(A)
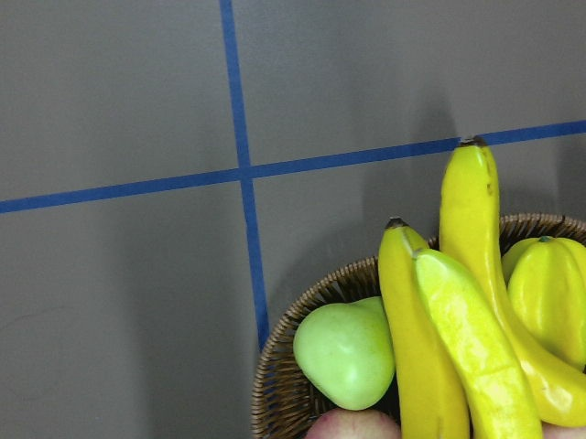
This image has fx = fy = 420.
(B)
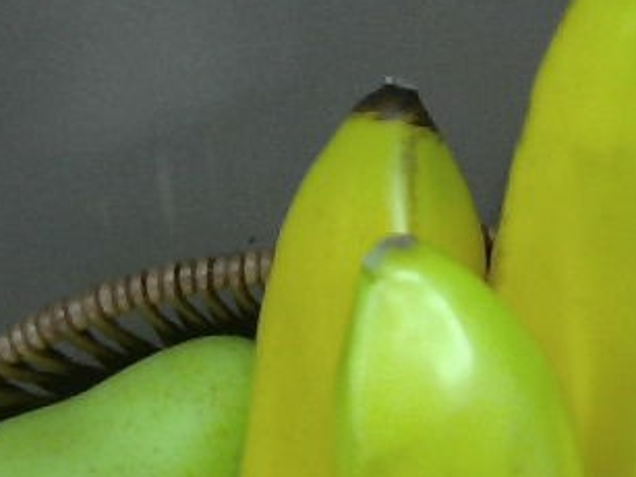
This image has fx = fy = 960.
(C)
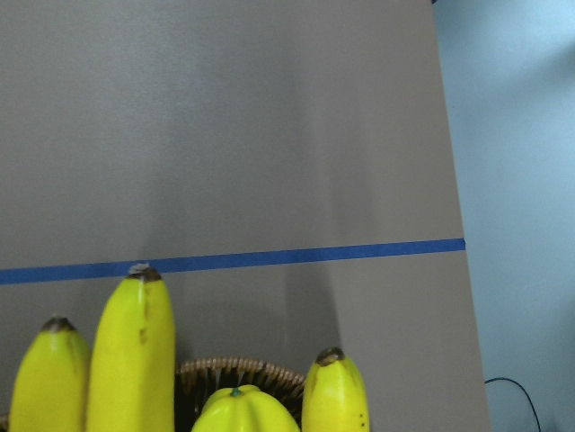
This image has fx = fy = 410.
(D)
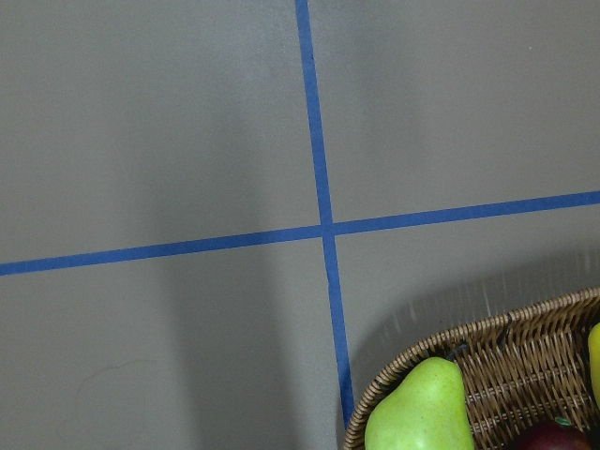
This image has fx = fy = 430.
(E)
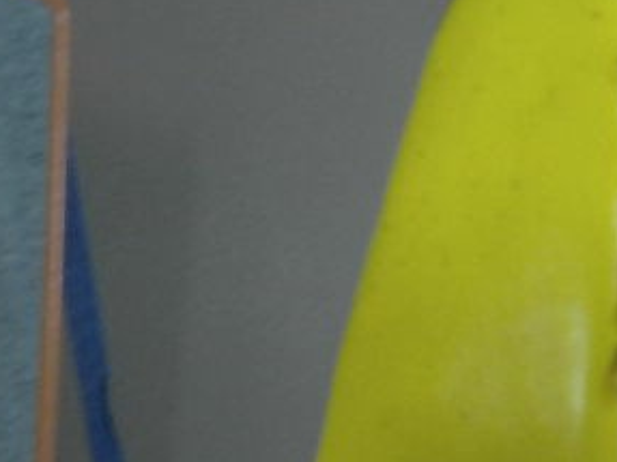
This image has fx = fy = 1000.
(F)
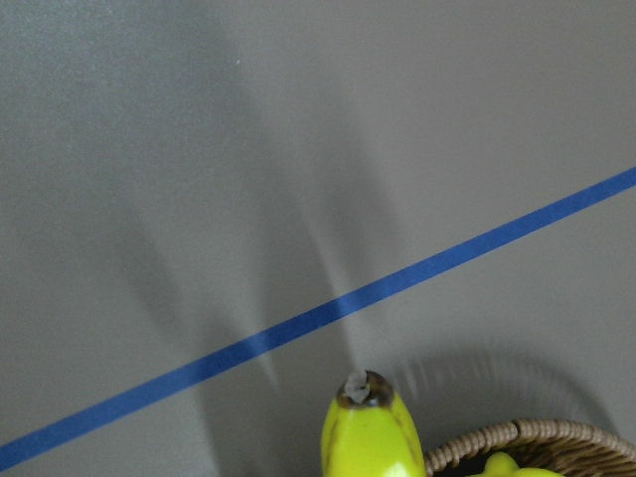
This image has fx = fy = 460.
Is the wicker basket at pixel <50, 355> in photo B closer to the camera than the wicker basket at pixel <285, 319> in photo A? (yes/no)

yes

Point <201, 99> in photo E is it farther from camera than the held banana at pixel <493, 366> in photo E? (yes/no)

yes

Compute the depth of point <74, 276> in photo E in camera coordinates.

~0.303 m

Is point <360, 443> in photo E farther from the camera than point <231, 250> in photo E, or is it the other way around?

point <231, 250> in photo E

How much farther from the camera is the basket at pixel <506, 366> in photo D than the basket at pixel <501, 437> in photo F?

0.141 m

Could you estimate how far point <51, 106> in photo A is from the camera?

~0.354 m

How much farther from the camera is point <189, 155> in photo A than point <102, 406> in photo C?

0.160 m

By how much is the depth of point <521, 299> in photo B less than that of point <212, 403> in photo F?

0.052 m

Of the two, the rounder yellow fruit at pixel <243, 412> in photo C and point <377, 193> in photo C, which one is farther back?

point <377, 193> in photo C

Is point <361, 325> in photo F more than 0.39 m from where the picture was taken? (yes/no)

no

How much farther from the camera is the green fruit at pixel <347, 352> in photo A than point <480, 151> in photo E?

0.144 m

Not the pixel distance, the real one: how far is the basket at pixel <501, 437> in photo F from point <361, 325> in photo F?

~0.077 m

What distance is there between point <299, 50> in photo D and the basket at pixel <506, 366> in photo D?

~0.299 m

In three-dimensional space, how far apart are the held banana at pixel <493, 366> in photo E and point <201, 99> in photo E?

~0.217 m

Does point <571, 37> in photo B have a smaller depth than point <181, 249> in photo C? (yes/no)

yes

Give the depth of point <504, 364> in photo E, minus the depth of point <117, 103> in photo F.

-0.082 m

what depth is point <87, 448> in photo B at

~0.184 m

